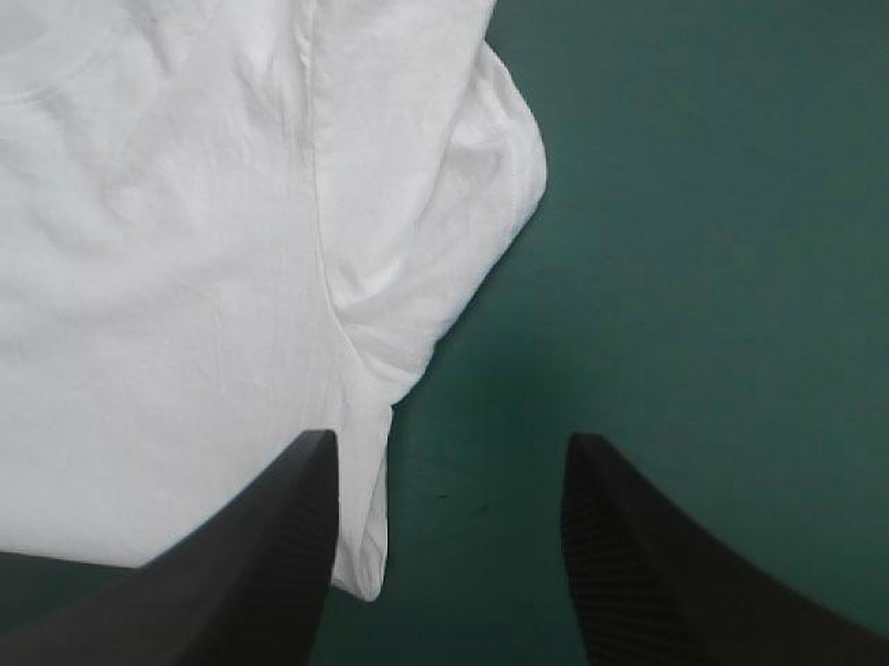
Could you tell me how far to the left or right the T-shirt at [260, 194] is from the fingers? Roughly is fine.

left by 9 cm

How far is the T-shirt at [260, 194] in front of your fingers, counting only the gripper's forward direction? Roughly is fine.

21 cm

